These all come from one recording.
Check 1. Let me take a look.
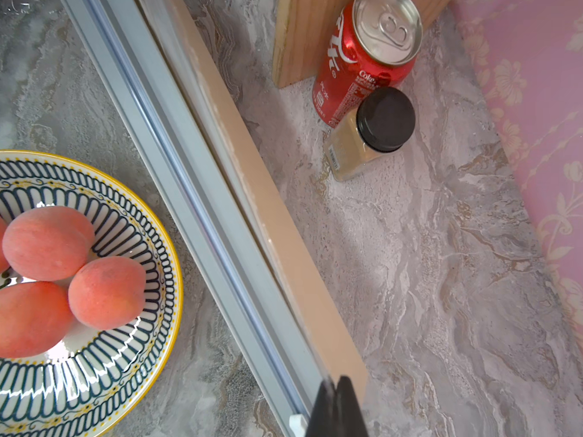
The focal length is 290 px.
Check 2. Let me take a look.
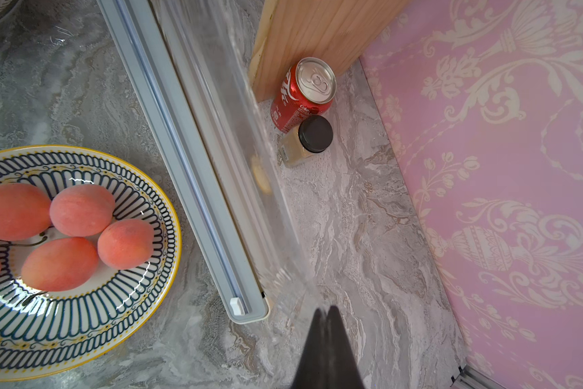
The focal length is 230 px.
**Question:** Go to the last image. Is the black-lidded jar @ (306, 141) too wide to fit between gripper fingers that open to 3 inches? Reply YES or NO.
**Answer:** NO

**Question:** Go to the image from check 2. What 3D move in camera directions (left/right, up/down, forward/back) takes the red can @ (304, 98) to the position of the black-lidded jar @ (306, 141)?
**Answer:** 0.1 inches to the right, then 1.8 inches down, then 0.1 inches forward

